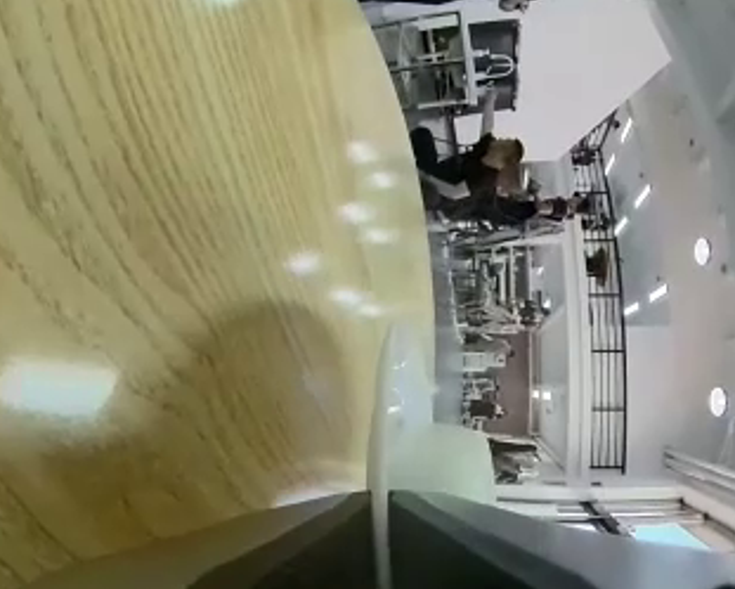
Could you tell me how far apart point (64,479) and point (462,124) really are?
approx. 203.6 in
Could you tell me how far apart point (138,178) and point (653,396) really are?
approx. 303.9 in
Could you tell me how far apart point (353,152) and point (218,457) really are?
approx. 7.5 in
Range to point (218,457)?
approx. 4.2 in
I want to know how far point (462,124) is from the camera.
approx. 176.4 in
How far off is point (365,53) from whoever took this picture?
approx. 9.5 in
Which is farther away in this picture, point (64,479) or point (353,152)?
point (353,152)
